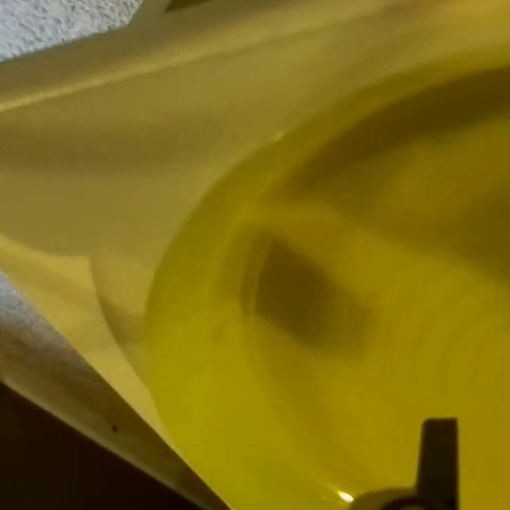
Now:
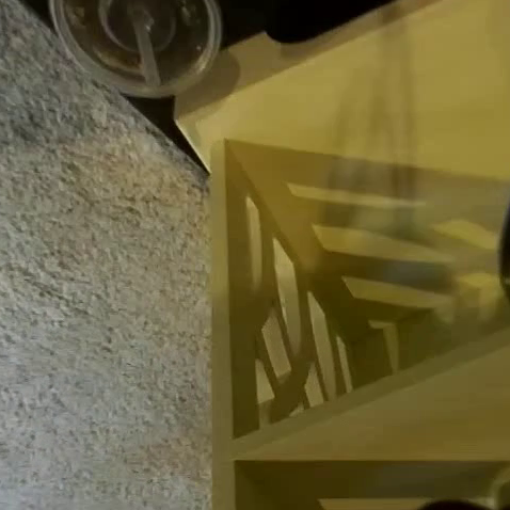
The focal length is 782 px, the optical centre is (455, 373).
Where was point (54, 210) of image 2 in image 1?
out of view
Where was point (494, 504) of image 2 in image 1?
on the gripper
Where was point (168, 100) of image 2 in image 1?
out of view
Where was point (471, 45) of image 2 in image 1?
out of view
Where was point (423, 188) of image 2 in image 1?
out of view
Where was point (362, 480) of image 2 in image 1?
out of view
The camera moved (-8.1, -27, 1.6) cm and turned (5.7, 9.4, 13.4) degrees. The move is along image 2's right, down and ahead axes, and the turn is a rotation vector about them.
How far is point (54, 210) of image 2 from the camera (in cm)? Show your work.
Same point in image 1: out of view, so can't triangulate
Depth ≈ 112.6 cm
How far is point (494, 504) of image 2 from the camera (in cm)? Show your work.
Same point in image 1: it moves with the camera, so can't triangulate
Depth ≈ 43.8 cm
